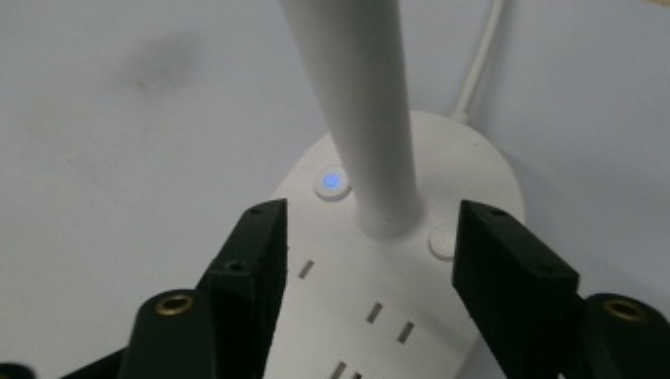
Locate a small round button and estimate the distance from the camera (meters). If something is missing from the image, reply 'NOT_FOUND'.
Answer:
[333, 181], 0.175 m
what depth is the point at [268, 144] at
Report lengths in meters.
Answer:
0.230 m
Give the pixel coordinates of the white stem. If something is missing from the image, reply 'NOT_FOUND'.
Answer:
[356, 84]
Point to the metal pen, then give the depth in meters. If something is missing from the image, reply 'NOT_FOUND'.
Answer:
NOT_FOUND
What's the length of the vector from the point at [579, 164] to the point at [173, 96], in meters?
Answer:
0.228 m
